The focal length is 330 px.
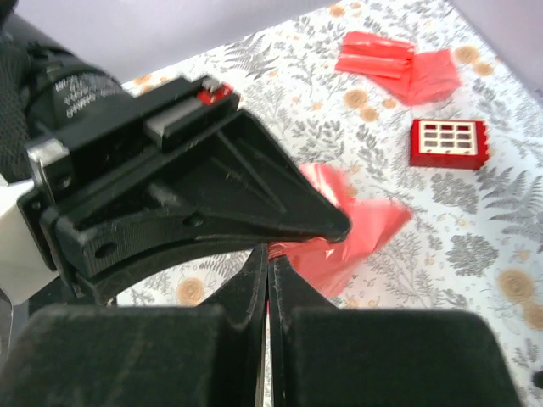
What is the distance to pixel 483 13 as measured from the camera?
558 mm

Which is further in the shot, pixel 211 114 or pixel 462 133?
pixel 462 133

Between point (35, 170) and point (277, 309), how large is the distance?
0.082 metres

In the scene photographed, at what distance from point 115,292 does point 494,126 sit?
0.564 meters

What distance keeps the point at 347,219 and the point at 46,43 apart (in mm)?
161

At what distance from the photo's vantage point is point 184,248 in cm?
14.2

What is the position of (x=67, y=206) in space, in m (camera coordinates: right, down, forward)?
(-0.065, 0.000, 0.105)

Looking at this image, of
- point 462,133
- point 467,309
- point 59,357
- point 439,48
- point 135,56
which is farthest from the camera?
point 135,56

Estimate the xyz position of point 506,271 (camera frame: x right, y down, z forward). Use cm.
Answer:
(29.9, 8.2, 41.9)

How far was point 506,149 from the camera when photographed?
0.483 meters

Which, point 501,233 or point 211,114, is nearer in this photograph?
point 211,114

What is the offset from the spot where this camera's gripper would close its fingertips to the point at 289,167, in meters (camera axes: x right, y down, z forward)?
(0.010, -0.039, 0.016)

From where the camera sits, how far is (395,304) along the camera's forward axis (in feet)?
1.398

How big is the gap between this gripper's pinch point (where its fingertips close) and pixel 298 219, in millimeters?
20

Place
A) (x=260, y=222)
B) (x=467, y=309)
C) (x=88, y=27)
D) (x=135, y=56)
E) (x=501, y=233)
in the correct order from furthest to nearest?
(x=135, y=56) → (x=88, y=27) → (x=501, y=233) → (x=467, y=309) → (x=260, y=222)

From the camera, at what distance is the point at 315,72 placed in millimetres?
603

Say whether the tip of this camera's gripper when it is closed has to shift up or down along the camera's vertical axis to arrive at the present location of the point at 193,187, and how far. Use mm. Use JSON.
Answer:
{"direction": "up", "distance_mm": 27}

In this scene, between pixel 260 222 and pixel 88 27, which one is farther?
pixel 88 27

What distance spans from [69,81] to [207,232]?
0.085 m

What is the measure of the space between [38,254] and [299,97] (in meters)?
0.529

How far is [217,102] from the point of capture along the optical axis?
149 mm

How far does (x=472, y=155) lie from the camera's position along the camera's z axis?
0.454 m

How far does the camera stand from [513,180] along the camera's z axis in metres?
0.463

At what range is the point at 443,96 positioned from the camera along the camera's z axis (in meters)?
0.524

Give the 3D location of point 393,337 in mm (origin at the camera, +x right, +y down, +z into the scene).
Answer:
(12, 13, 32)

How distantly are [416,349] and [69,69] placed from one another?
163 mm

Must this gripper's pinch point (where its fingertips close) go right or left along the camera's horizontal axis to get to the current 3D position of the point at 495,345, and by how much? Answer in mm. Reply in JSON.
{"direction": "right", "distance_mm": 23}
